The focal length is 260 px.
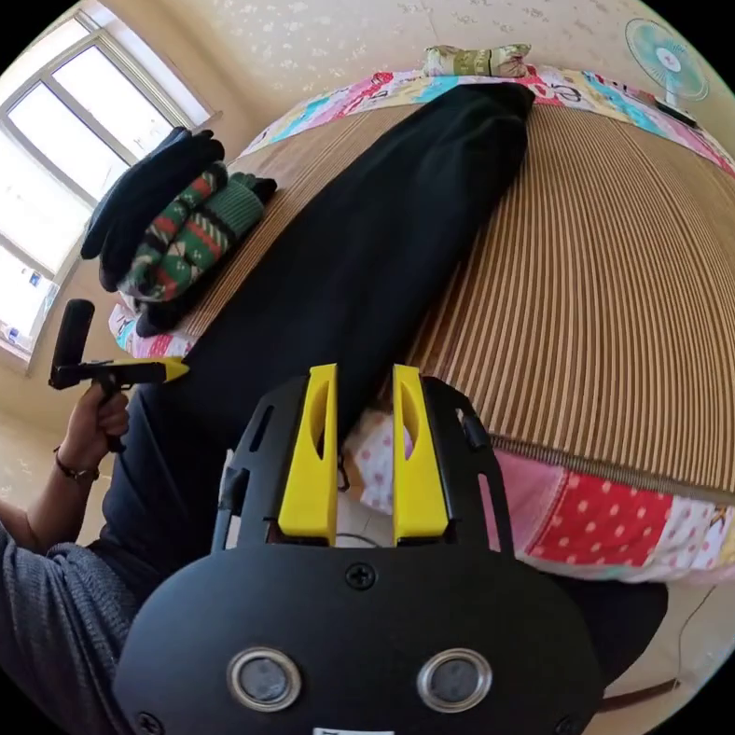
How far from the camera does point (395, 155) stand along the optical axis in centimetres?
38.4

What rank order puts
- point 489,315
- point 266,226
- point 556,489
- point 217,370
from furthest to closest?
point 266,226 > point 217,370 > point 489,315 > point 556,489

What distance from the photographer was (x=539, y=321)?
197 mm

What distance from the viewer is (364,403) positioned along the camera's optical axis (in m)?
0.22

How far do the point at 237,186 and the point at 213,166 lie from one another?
0.07 metres

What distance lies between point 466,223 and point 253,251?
0.35 m

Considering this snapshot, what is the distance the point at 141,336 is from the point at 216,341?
14.49 inches

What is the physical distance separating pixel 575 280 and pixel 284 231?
0.42 meters

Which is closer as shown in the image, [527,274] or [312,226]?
[527,274]

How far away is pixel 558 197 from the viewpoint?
24.4 cm

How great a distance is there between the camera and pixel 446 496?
6.5 cm

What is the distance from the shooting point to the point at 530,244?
9.05 inches

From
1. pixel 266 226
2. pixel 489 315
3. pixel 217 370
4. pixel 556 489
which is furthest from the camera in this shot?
pixel 266 226

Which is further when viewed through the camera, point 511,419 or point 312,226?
point 312,226

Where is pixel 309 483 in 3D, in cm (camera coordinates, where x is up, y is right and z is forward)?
(-3.2, -1.6, 6.7)

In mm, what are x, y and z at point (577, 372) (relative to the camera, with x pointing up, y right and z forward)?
(-3, 168, 169)

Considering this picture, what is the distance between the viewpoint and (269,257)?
37.0 cm

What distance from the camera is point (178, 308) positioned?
1.286ft

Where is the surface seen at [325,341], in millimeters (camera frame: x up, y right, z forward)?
(26, -41, 256)

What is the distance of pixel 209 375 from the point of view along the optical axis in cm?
30.8

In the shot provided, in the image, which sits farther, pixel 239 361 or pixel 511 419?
pixel 239 361

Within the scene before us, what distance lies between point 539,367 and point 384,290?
16.1 centimetres

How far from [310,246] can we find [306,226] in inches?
2.48
